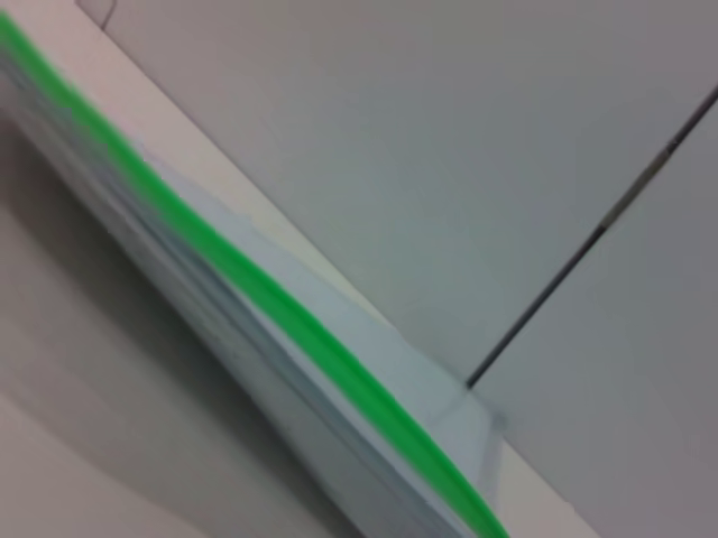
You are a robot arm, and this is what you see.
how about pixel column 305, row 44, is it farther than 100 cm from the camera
No.

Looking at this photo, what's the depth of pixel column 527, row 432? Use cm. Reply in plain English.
Looks like 40.3 cm.

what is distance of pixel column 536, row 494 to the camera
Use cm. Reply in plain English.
Approximately 39.9 cm.

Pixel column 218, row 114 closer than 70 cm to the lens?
Yes.

